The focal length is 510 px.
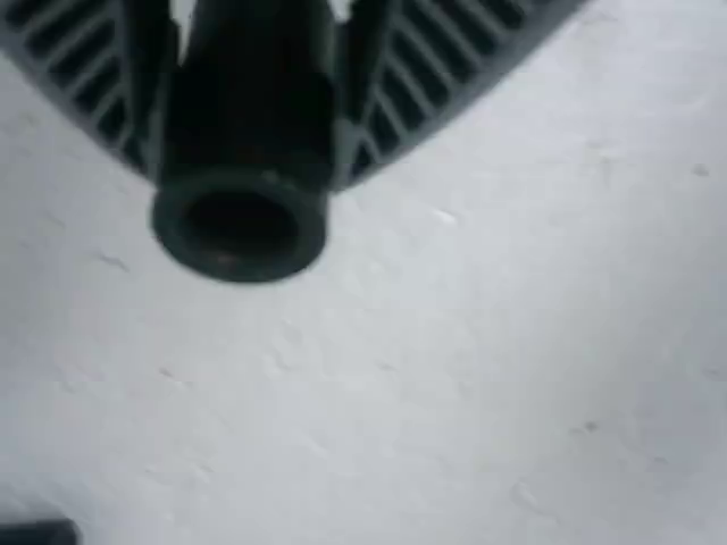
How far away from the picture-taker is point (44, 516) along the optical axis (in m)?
0.232

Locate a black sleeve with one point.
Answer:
[240,221]
